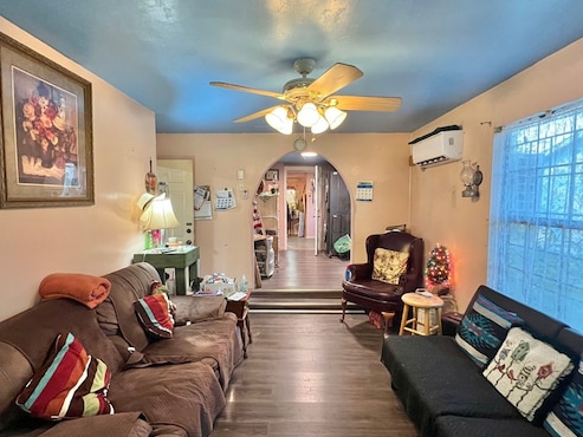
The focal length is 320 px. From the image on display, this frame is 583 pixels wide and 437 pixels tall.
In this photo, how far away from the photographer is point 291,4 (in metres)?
1.52

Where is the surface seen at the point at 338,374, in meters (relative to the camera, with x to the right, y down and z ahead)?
(0.40, 1.34, 2.74)

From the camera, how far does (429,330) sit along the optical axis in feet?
10.5

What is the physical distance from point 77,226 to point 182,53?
141 cm

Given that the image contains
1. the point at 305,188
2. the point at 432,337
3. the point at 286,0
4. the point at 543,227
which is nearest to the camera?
the point at 286,0

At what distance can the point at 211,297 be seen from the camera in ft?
9.83

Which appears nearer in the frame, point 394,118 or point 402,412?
point 402,412

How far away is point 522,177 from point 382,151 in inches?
96.7

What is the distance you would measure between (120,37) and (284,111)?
1086mm

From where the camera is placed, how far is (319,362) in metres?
2.96

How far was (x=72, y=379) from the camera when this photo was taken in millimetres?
1508

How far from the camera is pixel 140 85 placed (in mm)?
2696

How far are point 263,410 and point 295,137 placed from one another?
351 cm

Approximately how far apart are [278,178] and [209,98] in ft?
17.8

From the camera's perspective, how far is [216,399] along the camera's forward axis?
191cm

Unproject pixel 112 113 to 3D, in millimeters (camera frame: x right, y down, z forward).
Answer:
(-1551, -908, 2739)

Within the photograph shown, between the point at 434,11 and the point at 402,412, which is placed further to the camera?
the point at 402,412

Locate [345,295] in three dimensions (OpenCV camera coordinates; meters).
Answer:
(0.67, 0.96, 3.98)

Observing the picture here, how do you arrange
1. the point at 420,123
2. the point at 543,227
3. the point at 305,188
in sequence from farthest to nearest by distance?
the point at 305,188 > the point at 420,123 > the point at 543,227

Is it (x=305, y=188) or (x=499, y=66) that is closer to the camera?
(x=499, y=66)

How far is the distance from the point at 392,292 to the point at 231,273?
232 cm

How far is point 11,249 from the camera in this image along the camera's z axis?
1693mm

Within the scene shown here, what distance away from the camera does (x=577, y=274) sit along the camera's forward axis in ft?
6.35
